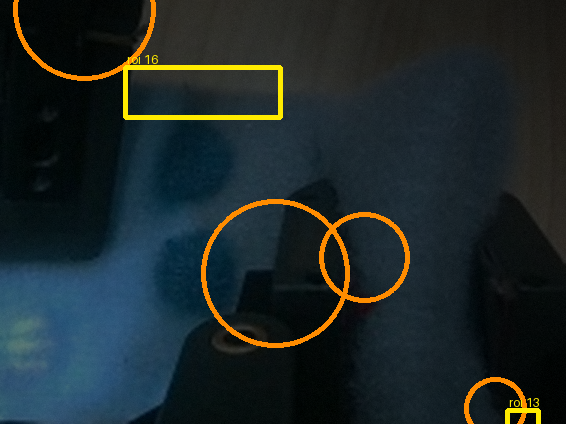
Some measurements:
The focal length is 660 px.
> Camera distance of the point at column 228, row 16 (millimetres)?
206
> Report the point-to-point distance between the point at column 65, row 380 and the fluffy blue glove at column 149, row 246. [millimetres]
25
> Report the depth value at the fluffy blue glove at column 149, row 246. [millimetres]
104
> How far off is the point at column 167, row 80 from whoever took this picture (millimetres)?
203
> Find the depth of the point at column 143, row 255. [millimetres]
104
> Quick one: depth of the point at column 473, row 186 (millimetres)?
89
